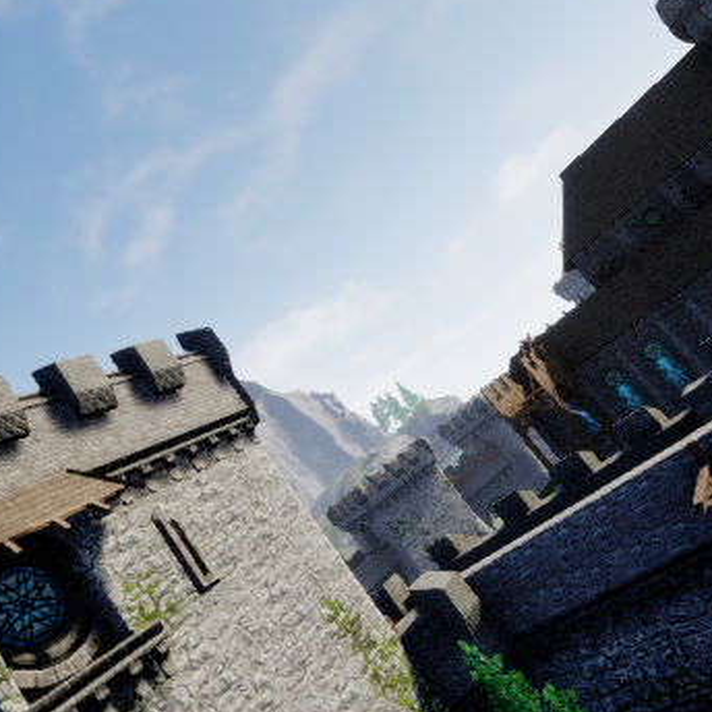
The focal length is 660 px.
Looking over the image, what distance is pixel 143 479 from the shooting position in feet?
62.8

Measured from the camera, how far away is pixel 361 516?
74.4 meters

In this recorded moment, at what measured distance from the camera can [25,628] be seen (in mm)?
15311

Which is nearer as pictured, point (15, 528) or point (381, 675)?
point (15, 528)

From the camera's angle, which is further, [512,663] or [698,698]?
[512,663]

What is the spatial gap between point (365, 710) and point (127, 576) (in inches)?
320

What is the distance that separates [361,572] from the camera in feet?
229

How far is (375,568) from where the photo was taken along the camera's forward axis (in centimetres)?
7086

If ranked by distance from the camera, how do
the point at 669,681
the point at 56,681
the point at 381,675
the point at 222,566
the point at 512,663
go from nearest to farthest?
the point at 56,681 → the point at 222,566 → the point at 381,675 → the point at 669,681 → the point at 512,663

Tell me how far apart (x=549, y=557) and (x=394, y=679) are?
21.3 feet

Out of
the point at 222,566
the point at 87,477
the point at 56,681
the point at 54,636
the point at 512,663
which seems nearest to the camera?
the point at 56,681

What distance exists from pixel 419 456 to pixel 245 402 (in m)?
54.3

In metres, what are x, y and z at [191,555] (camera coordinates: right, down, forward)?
(-4.78, 5.75, 18.65)

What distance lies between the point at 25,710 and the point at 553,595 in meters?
16.6

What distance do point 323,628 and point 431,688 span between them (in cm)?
448

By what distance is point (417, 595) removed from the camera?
22.9 m

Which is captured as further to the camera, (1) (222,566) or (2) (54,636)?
(1) (222,566)

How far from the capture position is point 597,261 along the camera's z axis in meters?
47.3

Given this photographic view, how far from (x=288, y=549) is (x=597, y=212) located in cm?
3550

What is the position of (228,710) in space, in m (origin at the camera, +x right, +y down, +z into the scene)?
(-3.29, 9.02, 16.62)

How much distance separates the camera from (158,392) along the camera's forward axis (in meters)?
21.0

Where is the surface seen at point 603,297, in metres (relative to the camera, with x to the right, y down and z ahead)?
(16.23, -3.88, 45.72)

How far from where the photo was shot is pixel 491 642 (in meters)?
23.2
